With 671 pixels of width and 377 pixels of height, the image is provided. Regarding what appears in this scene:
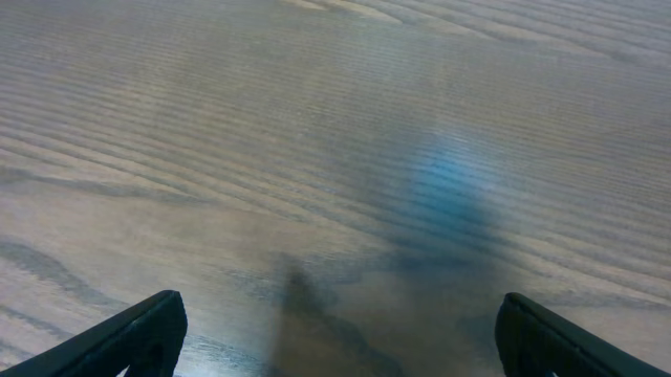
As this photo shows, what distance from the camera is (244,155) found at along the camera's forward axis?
210 millimetres

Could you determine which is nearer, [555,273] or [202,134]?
[555,273]

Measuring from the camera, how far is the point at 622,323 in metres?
0.169

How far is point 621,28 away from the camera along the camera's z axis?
26.8 centimetres

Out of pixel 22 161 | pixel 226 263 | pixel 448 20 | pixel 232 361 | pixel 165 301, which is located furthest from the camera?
pixel 448 20

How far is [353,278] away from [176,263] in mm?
94

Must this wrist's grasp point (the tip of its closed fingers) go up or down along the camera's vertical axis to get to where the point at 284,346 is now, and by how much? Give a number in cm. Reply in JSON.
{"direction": "down", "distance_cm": 4.2}

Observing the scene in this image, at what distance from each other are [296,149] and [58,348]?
162 mm

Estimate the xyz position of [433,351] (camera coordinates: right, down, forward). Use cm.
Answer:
(4.6, 7.8, 16.3)

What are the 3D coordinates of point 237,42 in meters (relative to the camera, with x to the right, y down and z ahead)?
(-0.076, -0.111, 0.255)

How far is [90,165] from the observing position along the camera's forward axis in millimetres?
206

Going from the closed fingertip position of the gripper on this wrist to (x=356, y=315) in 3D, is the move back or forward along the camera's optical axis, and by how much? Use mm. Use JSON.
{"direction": "forward", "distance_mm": 75}

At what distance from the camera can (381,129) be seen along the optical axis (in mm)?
220

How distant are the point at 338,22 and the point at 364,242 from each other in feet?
0.589

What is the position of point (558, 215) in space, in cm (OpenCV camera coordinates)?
(12.7, 1.5, 19.5)

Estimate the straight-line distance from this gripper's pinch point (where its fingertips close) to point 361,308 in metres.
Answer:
0.081

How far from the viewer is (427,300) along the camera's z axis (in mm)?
173

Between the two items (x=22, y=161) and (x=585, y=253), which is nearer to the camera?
(x=585, y=253)

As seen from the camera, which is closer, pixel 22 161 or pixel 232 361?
pixel 232 361

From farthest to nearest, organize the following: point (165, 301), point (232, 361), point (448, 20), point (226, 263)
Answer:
point (448, 20) > point (226, 263) > point (232, 361) > point (165, 301)

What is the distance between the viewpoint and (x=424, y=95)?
233 mm

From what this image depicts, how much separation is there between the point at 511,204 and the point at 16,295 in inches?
10.63

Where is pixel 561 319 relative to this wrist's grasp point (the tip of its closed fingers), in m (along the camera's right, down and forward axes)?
(0.051, -0.004, -0.020)

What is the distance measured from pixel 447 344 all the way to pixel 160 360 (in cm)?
13.0

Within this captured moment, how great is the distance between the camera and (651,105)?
232 mm

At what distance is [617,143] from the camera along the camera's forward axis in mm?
217

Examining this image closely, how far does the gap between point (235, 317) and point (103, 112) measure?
0.165 metres
